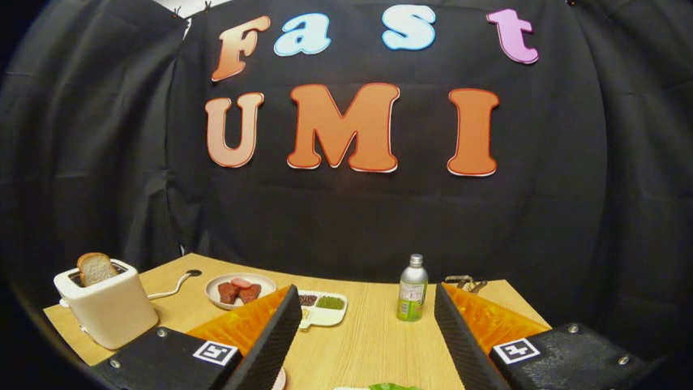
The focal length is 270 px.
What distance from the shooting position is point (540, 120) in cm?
69.9

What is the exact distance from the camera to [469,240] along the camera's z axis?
2.617ft

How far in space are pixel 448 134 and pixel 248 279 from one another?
0.813m

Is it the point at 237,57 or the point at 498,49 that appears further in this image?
the point at 237,57

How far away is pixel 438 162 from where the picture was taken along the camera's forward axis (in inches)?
31.32

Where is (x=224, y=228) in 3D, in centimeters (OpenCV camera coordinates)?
(-53.5, 17.1, 107.0)

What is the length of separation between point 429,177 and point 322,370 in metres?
0.679

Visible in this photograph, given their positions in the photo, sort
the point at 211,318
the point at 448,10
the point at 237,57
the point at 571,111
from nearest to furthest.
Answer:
the point at 211,318 → the point at 571,111 → the point at 448,10 → the point at 237,57

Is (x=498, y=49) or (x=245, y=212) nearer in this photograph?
(x=498, y=49)

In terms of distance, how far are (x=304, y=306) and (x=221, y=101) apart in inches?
37.67

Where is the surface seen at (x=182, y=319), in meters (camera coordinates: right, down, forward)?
(-0.398, 0.346, 0.479)

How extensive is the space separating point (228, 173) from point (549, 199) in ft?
3.955

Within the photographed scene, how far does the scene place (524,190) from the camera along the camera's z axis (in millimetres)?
739

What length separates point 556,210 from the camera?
2.317 ft

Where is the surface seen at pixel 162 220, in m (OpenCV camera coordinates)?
(-0.882, 0.151, 1.048)

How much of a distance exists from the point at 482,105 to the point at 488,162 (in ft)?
0.718

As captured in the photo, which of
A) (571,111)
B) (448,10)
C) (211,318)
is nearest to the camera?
(211,318)

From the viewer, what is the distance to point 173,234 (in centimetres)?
109.4

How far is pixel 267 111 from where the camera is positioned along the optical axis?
92.6cm

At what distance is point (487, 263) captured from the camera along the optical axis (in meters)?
0.792

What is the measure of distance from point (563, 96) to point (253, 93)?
119.1 cm

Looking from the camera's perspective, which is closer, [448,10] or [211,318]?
[211,318]

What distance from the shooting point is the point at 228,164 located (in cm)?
100.0
